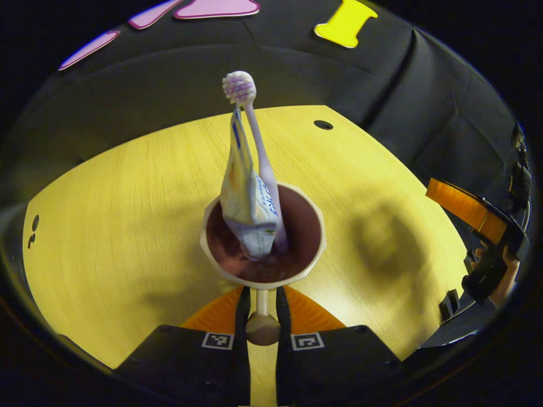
Prompt: How far back from the lens is the cup located at (304, 233)? (in millimeters) Just the number.
Response: 129

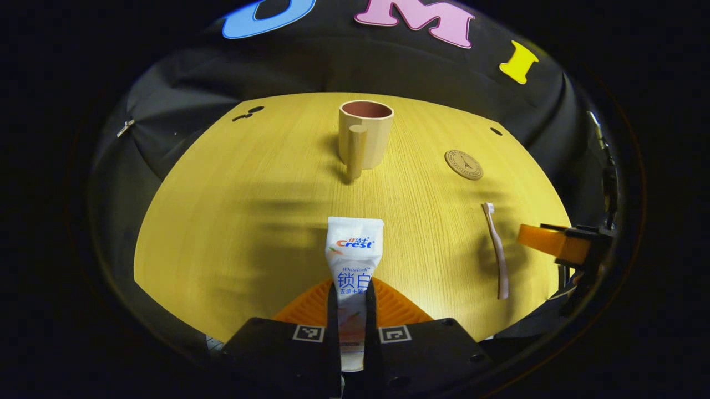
Prompt: How far back from the lens is the desk located at (233, 210)? (in millimeters) Just the number.
Response: 222

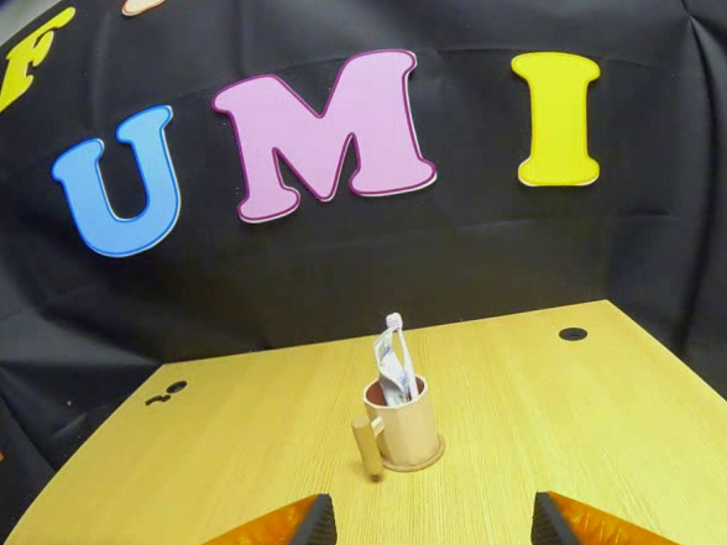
Prompt: How far back from the lens is the coaster located at (414, 464)? (in millimeters) Just the number.
Response: 428

